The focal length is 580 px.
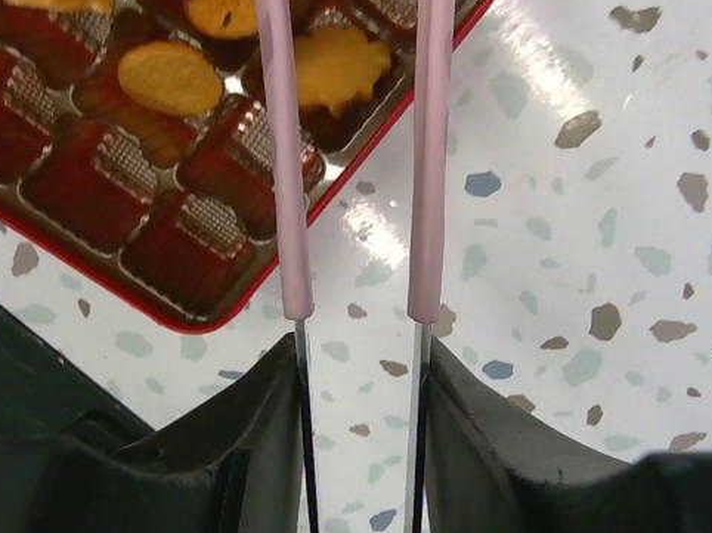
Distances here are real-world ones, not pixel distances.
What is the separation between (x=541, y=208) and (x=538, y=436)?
0.638ft

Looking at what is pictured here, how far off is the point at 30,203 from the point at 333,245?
0.410 ft

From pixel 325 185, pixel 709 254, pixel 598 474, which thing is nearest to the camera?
pixel 598 474

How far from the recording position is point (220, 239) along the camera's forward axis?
272 mm

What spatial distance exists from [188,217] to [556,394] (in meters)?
0.207

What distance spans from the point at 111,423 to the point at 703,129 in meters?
0.327

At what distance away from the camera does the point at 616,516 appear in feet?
0.139

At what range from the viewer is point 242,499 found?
7.7 cm

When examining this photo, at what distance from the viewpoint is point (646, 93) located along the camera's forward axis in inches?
9.41

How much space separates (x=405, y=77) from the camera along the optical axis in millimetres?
193

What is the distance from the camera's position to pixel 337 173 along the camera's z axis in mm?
203

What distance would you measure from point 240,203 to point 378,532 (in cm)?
23.0

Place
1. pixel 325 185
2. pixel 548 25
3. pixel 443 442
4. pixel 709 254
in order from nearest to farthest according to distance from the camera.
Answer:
1. pixel 443 442
2. pixel 325 185
3. pixel 548 25
4. pixel 709 254

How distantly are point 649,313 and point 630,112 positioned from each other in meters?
0.101

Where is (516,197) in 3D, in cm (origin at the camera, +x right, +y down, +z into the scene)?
(7.2, -3.1, 26.0)

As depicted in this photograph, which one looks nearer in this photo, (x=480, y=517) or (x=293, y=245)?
(x=480, y=517)

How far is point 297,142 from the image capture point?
119 mm

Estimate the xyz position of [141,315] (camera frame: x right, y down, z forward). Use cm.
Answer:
(-10.8, 2.5, 29.4)

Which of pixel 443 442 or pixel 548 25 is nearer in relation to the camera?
pixel 443 442

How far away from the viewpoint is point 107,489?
4.2 cm

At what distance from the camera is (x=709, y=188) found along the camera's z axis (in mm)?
254

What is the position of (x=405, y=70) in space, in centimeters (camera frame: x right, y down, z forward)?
(1.6, -6.5, 19.4)

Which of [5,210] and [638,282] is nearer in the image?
[5,210]
